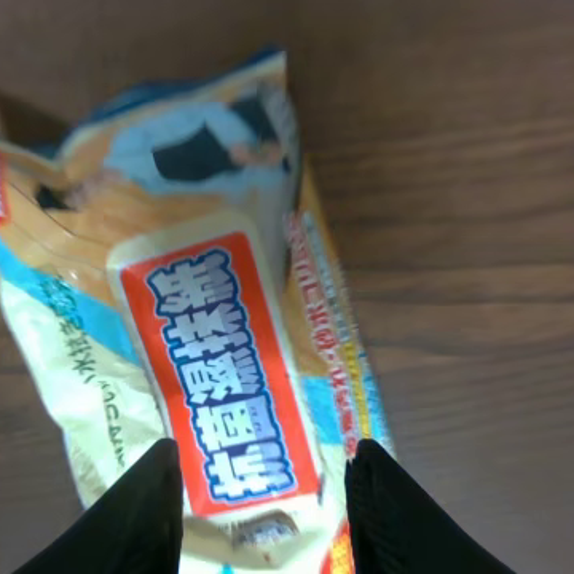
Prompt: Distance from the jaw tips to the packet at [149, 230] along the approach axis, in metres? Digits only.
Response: 0.075

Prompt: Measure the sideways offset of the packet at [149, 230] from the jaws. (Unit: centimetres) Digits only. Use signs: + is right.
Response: -3.2

